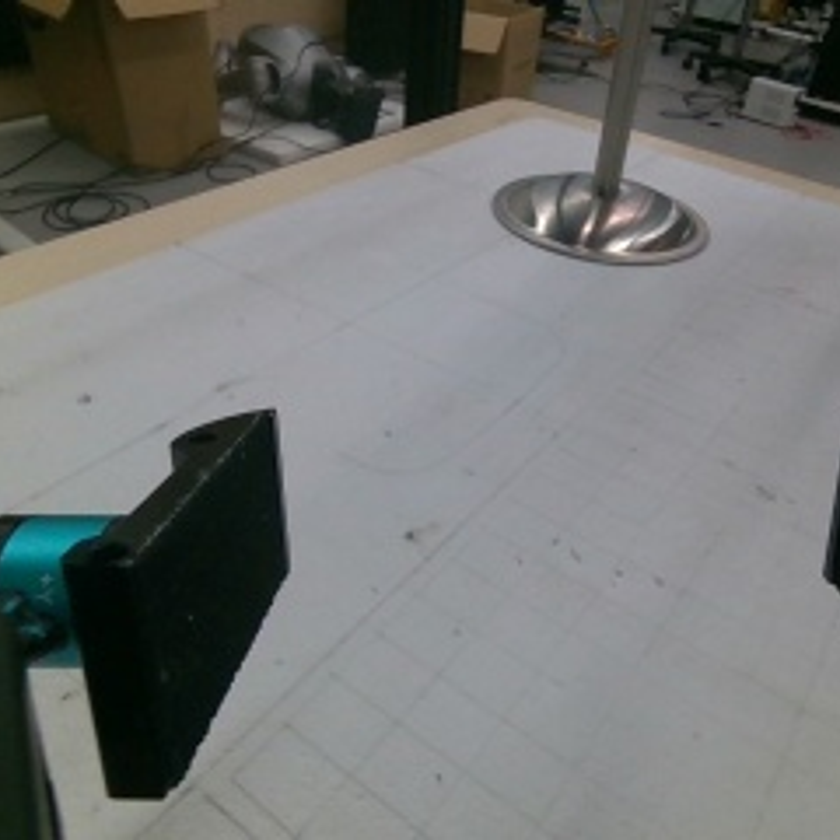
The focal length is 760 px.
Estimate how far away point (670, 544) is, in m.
0.283
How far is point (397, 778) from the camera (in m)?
0.203
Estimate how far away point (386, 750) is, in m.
0.210
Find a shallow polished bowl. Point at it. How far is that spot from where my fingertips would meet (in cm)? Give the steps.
Where the fingertips would meet: at (548, 470), depth ≈ 11.4 cm
Shallow polished bowl: at (635, 229), depth ≈ 49.9 cm
Forward = object depth - fingertip depth = 49.9 - 11.4 = 38.5 cm
Right of the fingertips ≈ 9.0 cm
Down from the fingertips ≈ -13.3 cm
Straight-line distance = √(forward² + right² + down²) = √(38.5² + 9.0² + (-13.3)²) = 41.7 cm
